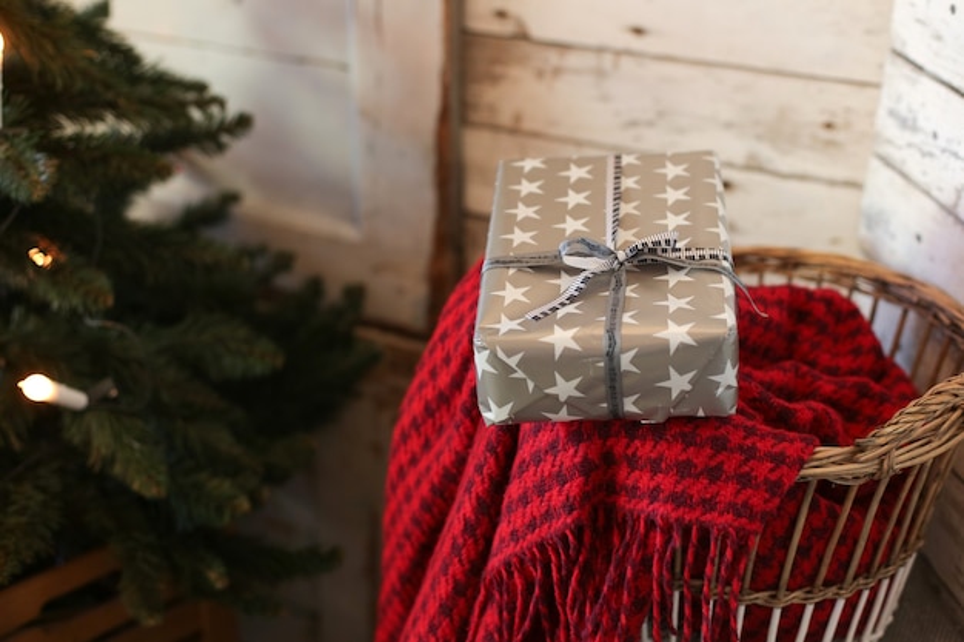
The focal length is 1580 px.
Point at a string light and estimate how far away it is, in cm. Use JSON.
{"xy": [53, 393], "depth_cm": 136.5}
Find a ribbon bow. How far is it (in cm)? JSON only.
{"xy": [630, 256], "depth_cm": 121.6}
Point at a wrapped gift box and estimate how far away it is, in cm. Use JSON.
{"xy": [616, 305], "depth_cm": 117.8}
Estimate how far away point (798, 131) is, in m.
1.575
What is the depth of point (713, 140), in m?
1.627
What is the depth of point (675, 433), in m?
1.196
